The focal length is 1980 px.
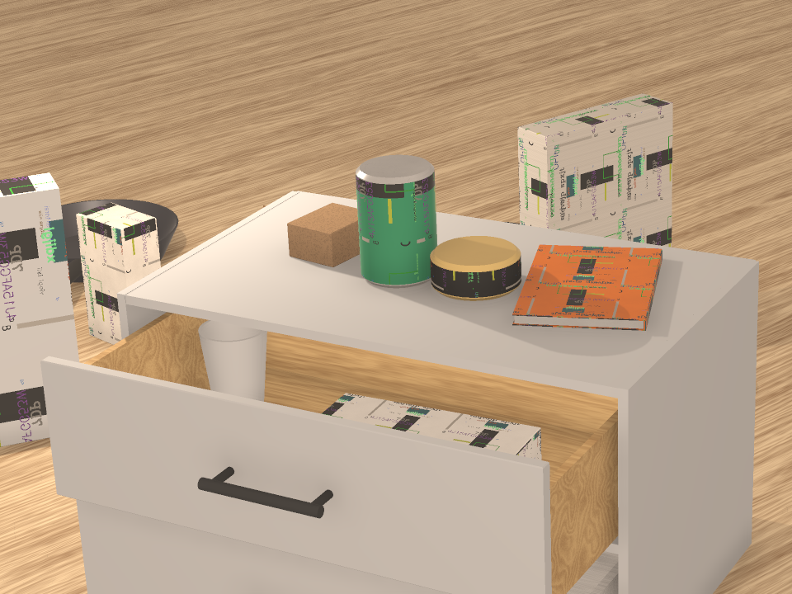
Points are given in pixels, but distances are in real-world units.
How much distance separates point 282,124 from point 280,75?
0.985 feet

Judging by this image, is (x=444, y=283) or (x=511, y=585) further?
(x=444, y=283)

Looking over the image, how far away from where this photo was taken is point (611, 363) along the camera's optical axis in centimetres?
168.9

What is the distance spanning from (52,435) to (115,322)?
726 mm

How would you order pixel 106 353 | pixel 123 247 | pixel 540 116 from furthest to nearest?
1. pixel 540 116
2. pixel 123 247
3. pixel 106 353

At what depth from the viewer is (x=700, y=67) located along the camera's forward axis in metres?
3.58

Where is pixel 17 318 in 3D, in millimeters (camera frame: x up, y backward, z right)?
(-25, -2235, -427)

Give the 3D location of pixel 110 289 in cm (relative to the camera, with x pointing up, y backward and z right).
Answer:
(0.9, -250.5, -36.0)

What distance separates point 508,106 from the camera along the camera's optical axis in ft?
11.20

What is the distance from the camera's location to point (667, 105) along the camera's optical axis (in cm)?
239.4

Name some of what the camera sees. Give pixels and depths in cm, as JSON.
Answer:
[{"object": "book", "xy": [589, 288], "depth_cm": 181.8}, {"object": "cup", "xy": [234, 359], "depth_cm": 191.2}]

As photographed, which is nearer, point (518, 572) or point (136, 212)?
point (518, 572)

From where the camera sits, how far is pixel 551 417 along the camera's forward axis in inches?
75.17

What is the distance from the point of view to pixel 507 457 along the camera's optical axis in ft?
5.12

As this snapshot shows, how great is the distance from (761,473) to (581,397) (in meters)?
0.35

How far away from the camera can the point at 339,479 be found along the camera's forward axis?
5.415 feet

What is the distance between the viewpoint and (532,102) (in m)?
3.43

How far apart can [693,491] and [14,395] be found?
2.756ft
